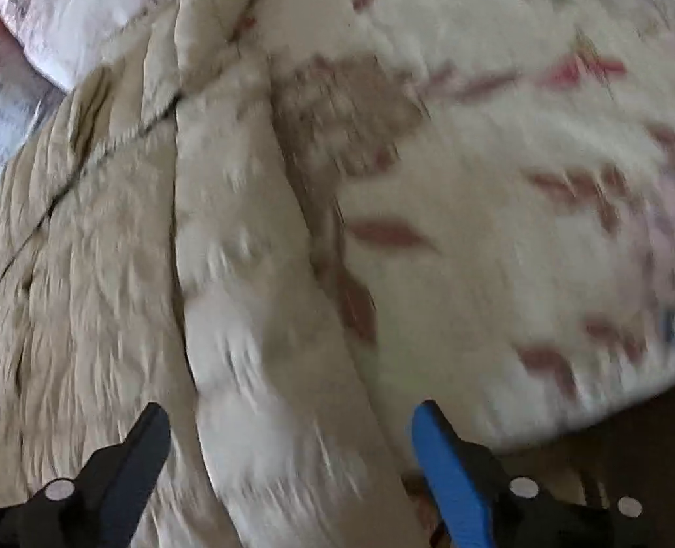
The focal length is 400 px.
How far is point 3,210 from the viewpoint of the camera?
0.353 metres

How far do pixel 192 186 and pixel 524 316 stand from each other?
6.46 inches

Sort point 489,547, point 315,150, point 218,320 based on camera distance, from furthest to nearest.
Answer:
point 315,150
point 218,320
point 489,547

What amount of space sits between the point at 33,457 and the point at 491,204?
11.38 inches

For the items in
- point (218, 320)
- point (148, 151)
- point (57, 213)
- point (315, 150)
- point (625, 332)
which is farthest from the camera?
point (57, 213)

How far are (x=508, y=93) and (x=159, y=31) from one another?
0.325m

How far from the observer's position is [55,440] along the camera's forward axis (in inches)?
6.84

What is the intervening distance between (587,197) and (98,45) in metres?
0.531

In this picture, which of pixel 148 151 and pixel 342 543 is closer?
pixel 342 543

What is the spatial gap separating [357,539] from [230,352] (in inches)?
3.24

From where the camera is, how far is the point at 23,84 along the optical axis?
0.415m

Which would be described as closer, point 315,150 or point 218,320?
point 218,320

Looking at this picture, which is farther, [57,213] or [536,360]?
[57,213]

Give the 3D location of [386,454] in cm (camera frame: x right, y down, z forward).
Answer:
(1.8, 6.1, 12.8)

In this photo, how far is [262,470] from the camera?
4.98 inches

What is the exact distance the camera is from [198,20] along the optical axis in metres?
0.267

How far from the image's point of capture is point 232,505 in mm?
127

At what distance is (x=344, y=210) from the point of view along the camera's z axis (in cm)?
17.5

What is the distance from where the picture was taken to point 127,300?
0.592ft

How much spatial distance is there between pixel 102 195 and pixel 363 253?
20.7cm

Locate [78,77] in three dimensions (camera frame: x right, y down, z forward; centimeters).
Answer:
(-33.7, -27.8, 41.5)

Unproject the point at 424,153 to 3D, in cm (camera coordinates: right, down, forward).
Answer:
(3.9, -5.3, 17.0)

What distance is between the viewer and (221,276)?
0.157 metres
